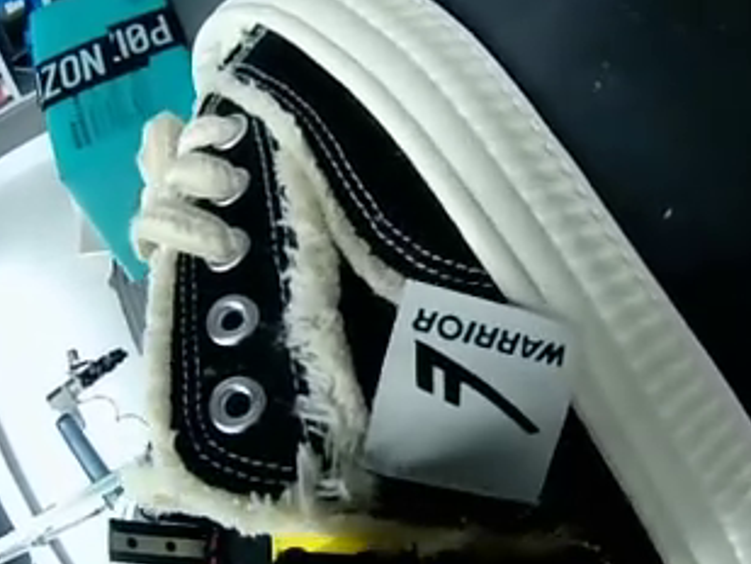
> the white label @ [475, 375] how wide
I'd put it at 3.5 cm.
> Range to the shoe @ [360, 154]?
I'd say 11.3 cm.
> How far is the shoebox @ [113, 59] from me, looking through this camera?
Somewhere near 36.4 cm.
